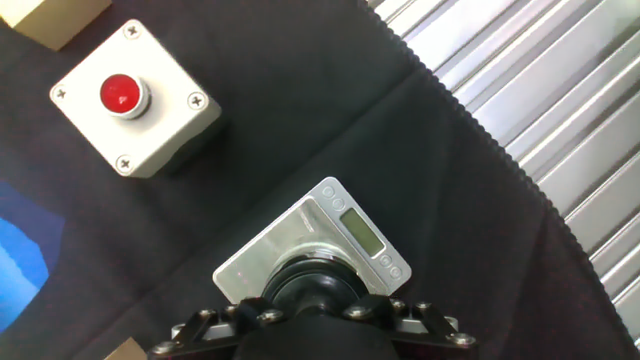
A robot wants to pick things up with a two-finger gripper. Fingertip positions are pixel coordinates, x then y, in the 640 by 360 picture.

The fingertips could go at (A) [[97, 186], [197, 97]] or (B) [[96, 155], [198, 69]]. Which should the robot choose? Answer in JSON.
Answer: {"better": "B", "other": "finger_hits_object"}

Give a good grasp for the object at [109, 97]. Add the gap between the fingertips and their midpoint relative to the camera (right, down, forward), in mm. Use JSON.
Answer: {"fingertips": [[89, 147], [190, 59]], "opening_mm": 90, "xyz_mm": [-123, -49, 307]}

